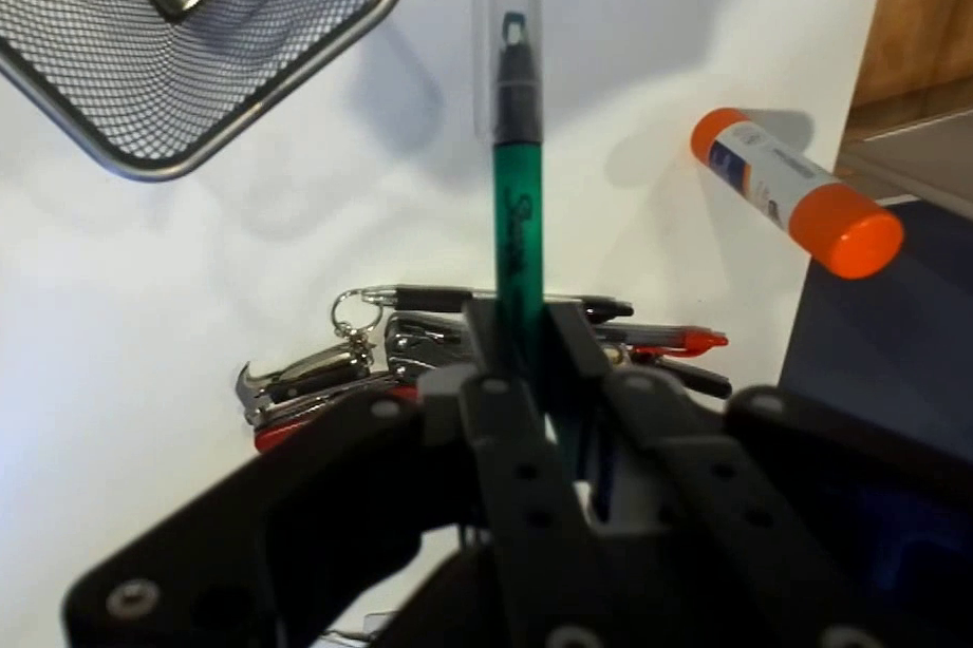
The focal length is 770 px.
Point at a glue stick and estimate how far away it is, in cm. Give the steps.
Location: (800, 189)
Endpoints: (773, 223), (814, 164)
Apparent span = sqrt((814 - 773)^2 + (223 - 164)^2) = 72 px
Actual span: about 2.7 cm
Depth = focal length * actual span / apparent span = 770 * 2.7 / 72 = 28.9 cm
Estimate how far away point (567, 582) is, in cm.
7.7
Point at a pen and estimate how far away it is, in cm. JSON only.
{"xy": [520, 215], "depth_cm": 15.8}
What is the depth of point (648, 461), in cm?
10.5
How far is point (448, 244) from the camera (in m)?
0.365
